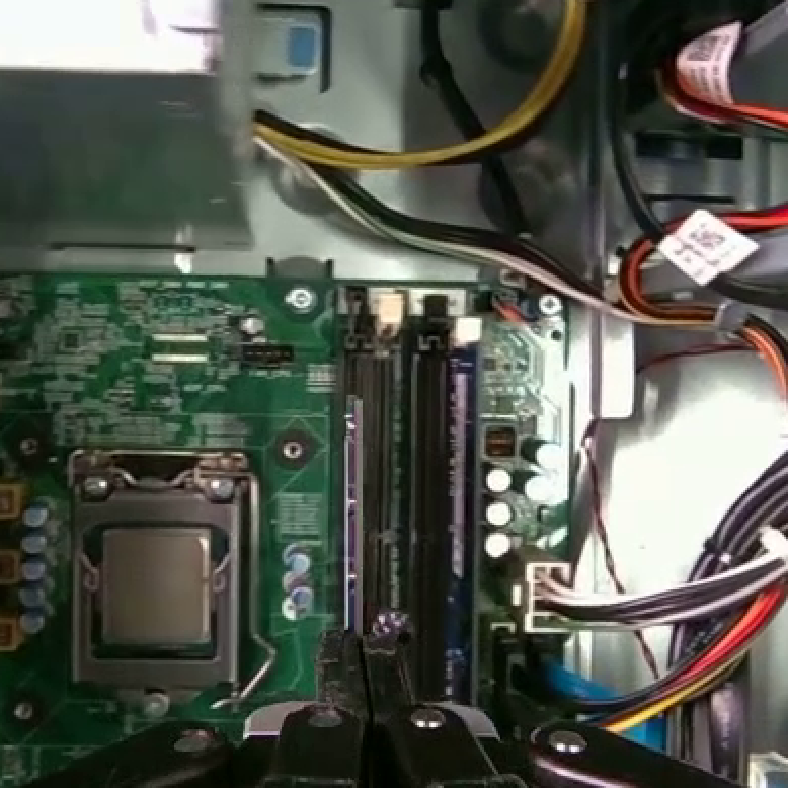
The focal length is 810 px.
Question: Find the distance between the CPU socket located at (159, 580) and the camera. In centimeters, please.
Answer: The CPU socket located at (159, 580) sits about 22.3 centimeters away.

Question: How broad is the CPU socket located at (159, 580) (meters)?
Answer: About 0.046 meters.

